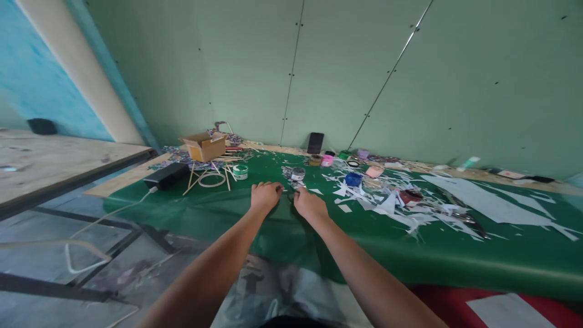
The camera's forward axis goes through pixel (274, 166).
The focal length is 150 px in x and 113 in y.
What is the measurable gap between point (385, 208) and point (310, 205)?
0.902 ft

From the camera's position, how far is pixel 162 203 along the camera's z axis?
0.400 metres

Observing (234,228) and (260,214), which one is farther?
(260,214)

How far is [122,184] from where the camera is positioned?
476mm

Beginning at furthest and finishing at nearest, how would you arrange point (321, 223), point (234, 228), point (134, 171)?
point (134, 171), point (321, 223), point (234, 228)

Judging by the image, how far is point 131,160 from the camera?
0.673 m

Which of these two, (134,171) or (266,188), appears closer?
(266,188)

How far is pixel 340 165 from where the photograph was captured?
72.1 cm

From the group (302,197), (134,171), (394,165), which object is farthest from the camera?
(394,165)

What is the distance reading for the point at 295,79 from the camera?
657mm

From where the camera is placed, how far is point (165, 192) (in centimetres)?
44.1

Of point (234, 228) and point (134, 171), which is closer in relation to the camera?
point (234, 228)

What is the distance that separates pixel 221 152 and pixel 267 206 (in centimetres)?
43.4

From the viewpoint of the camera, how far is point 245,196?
461mm

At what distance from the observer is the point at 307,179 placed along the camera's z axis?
0.582m

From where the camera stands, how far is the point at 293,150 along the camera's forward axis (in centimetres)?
82.6

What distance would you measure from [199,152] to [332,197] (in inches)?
21.39

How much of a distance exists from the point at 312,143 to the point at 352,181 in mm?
370

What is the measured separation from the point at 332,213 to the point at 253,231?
245 millimetres

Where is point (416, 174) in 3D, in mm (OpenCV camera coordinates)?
(694, 51, 723)

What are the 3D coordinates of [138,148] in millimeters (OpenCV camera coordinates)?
(-650, -120, 707)

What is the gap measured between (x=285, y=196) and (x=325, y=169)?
29.0cm

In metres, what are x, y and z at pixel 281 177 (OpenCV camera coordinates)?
(0.028, 0.055, 0.570)
